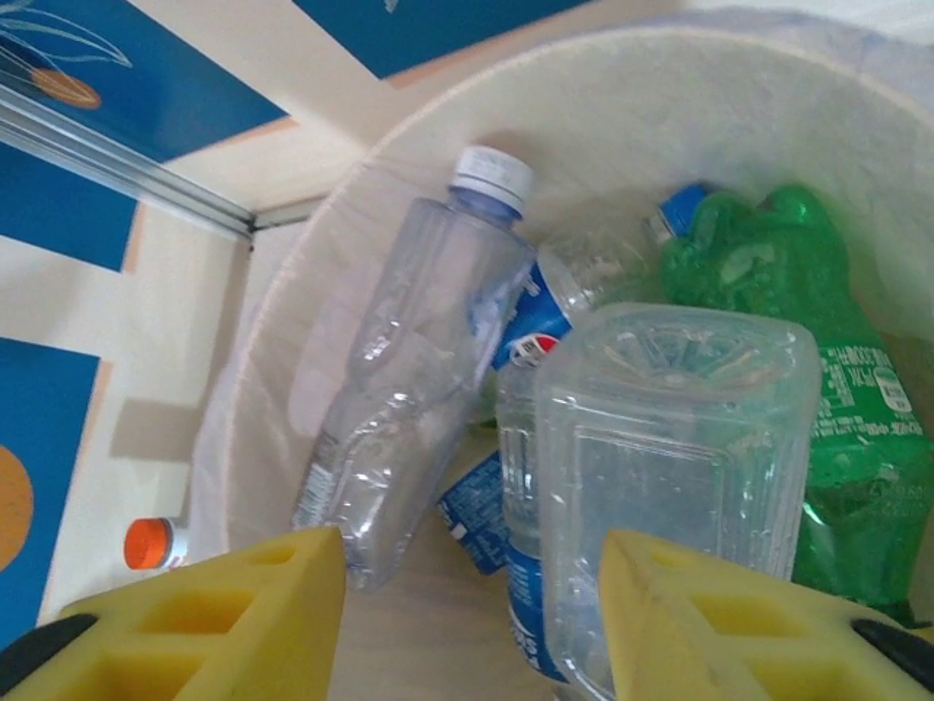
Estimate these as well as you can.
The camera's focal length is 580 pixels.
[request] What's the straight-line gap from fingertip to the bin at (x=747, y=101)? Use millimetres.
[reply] About 161 mm.
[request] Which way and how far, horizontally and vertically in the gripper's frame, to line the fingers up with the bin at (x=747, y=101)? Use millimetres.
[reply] Right by 84 mm; up by 62 mm.
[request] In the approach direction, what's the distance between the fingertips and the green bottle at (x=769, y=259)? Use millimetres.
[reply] About 113 mm.
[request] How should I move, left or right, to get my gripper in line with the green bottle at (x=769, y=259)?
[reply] Right.
